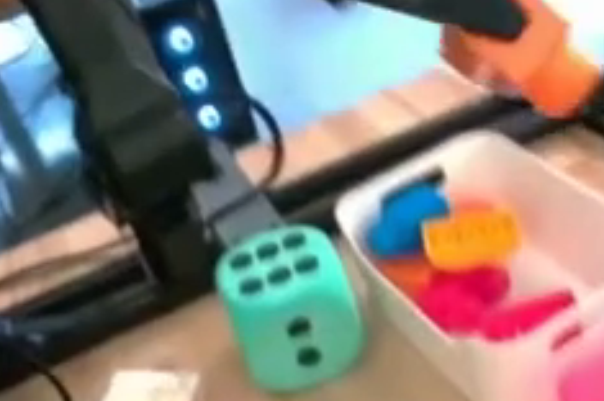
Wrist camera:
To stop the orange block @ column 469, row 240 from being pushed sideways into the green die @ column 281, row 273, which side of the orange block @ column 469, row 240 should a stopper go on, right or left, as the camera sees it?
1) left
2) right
1) left
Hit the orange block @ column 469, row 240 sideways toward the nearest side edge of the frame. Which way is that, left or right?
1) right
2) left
1) right
